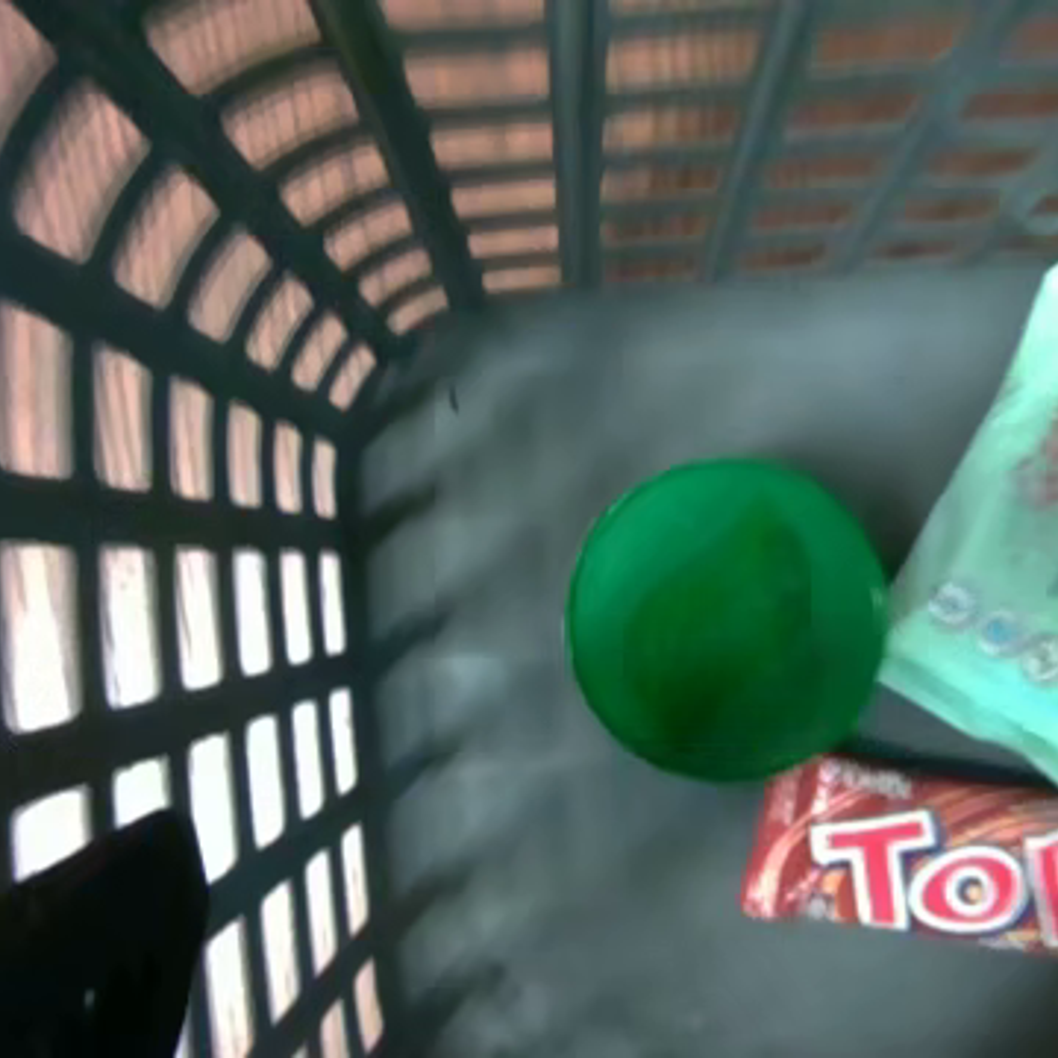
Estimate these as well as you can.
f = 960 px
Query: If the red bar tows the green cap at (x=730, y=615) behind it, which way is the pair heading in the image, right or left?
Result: Right
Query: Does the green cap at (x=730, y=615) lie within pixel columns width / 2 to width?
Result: Yes
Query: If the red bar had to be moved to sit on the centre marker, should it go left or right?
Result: Left
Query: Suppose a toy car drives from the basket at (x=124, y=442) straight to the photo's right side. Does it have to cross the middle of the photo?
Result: Yes
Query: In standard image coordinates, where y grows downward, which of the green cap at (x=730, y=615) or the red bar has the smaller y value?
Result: The green cap
